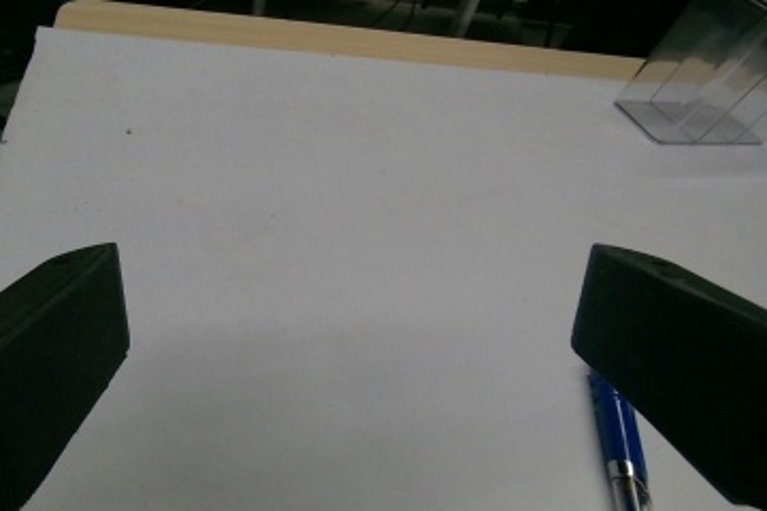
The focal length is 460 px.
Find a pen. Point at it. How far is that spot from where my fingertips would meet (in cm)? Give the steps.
Where the fingertips would meet: at (360, 264), depth ≈ 11.2 cm
Pen: at (616, 420), depth ≈ 18.7 cm
Forward = object depth - fingertip depth = 18.7 - 11.2 = 7.5 cm
Right of the fingertips ≈ 11.1 cm
Down from the fingertips ≈ 6.5 cm
Straight-line distance = sqrt(forward^2 + right^2 + down^2) = sqrt(7.5^2 + 11.1^2 + 6.5^2) = 14.9 cm
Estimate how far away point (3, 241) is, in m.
0.196
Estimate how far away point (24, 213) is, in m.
0.207
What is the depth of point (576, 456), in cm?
18.4
